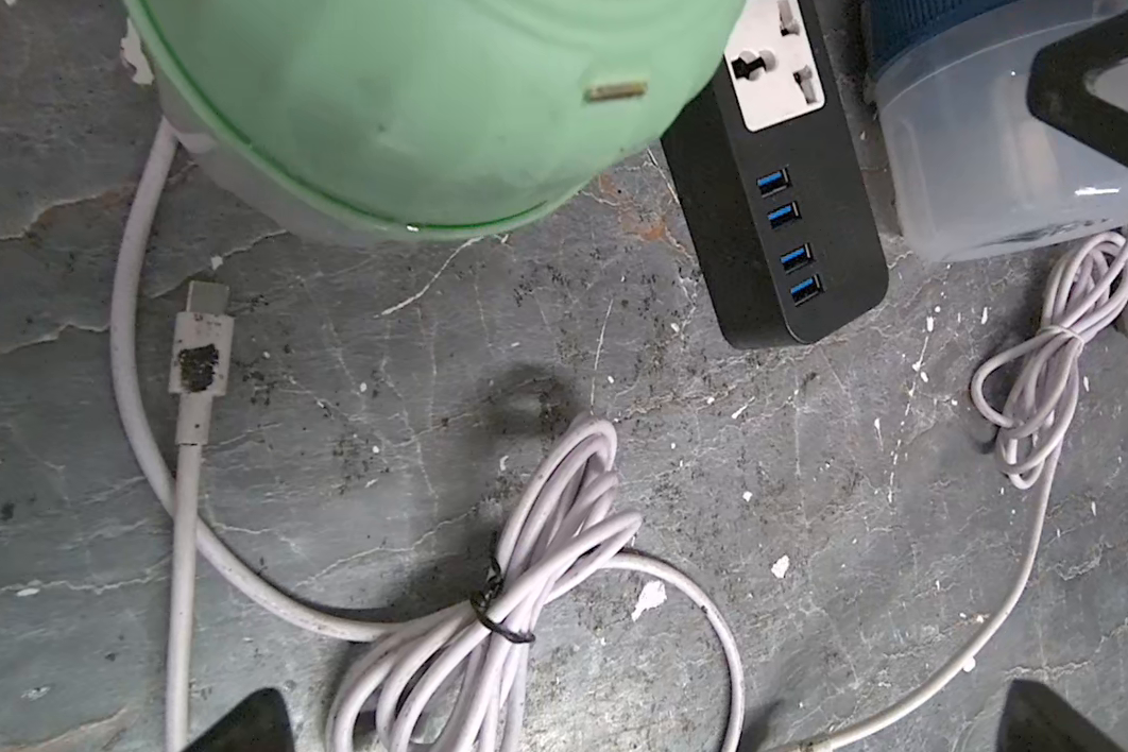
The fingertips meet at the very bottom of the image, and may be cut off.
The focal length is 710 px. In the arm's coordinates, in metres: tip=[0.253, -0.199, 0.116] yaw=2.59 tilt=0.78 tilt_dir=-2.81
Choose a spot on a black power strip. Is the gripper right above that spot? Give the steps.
Black power strip: at (759, 146)
Going straight down, the gripper lands at: (456, 601)
Error right in the picture ≈ 0.080 m
Error up in the picture ≈ 0.111 m
Picture right, in the arm's axes = (cos(yaw), sin(yaw)) = (cos(2.59), sin(2.59)) = (-0.852, 0.524)
Picture up, in the arm's axes = (-sin(yaw), cos(yaw)) = (-0.524, -0.852)
Move = error right × picture right + error up × picture up = 0.080 × (-0.852, 0.524) + 0.111 × (-0.524, -0.852) = (-0.126, -0.053) m
Goal = tip + move = (0.253, -0.199) + (-0.126, -0.053) = (0.127, -0.252) m
Distance to move = √((-0.126)² + (-0.053)²) = 0.137 m
Lined up (within 0.02 m)? 0.137 ≥ 0.02, so no
